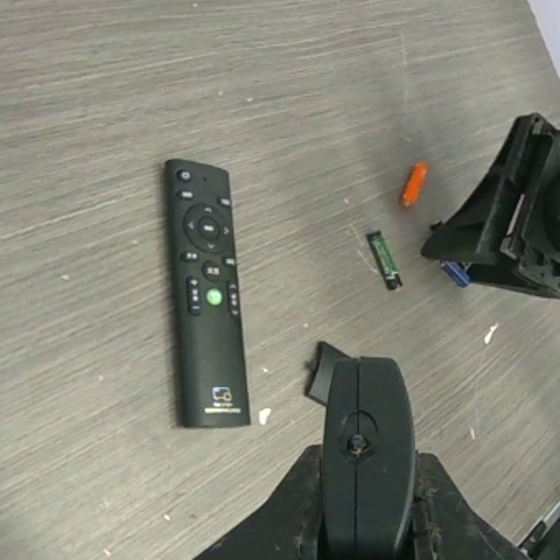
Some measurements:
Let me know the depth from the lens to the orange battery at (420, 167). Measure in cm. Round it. approx. 54 cm
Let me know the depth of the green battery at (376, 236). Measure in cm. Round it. approx. 50 cm
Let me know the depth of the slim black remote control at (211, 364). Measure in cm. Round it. approx. 38 cm
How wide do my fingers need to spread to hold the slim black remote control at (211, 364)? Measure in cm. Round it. approx. 4 cm
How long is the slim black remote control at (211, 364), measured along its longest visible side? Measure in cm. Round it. approx. 15 cm
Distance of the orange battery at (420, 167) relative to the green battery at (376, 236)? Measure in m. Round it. approx. 0.08 m
